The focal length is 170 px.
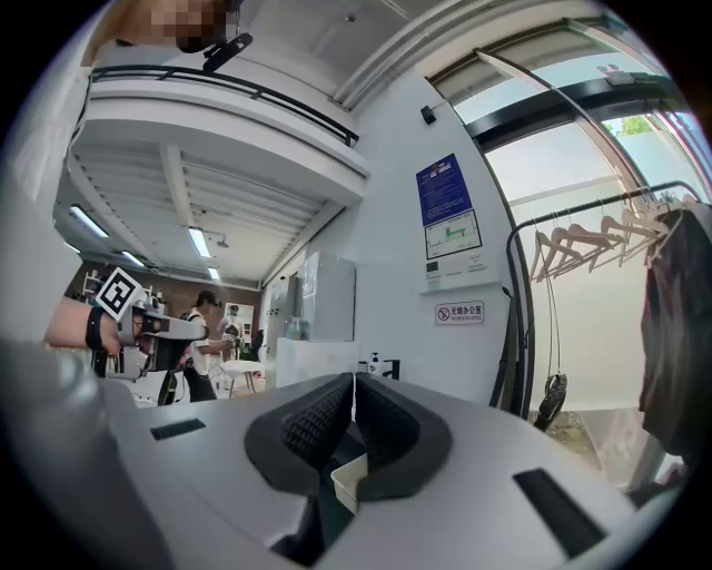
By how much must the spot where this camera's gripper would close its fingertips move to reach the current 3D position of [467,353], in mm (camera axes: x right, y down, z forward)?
(542, 264, 578)

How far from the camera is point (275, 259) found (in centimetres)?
391.6

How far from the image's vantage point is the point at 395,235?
120.1cm

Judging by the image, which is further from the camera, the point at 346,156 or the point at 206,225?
the point at 206,225

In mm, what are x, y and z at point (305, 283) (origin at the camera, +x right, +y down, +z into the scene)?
(-428, -32, 1386)

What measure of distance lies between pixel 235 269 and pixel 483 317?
18.743 ft

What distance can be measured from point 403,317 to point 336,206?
1.64 metres

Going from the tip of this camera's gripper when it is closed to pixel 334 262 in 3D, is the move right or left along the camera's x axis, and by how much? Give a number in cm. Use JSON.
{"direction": "left", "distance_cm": 17.2}

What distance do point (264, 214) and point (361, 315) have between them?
2.20 m

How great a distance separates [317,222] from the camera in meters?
2.35

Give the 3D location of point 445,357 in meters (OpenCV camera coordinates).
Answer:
(0.460, 0.364, 0.764)

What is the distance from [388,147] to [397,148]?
183mm

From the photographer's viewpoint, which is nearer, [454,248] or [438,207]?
[454,248]

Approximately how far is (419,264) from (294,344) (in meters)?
0.92

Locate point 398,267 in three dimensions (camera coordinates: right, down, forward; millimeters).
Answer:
(295, -133, 1125)

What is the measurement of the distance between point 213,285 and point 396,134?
6.17m

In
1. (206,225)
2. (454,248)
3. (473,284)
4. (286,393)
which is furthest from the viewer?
(206,225)

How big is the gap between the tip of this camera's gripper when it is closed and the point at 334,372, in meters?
1.11

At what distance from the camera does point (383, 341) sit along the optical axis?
110.7cm

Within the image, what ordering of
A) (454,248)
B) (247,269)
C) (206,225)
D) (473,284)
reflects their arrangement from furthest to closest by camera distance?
(247,269)
(206,225)
(454,248)
(473,284)

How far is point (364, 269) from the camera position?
1.42m

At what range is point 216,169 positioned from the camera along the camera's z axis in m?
1.33

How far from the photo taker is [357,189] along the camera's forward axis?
1614 mm

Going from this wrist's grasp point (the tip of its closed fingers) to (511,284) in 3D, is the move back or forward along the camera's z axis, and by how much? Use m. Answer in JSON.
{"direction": "forward", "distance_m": 0.440}

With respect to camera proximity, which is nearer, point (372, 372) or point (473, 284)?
point (473, 284)

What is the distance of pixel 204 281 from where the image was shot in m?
4.32

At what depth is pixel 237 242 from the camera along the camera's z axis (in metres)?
2.98
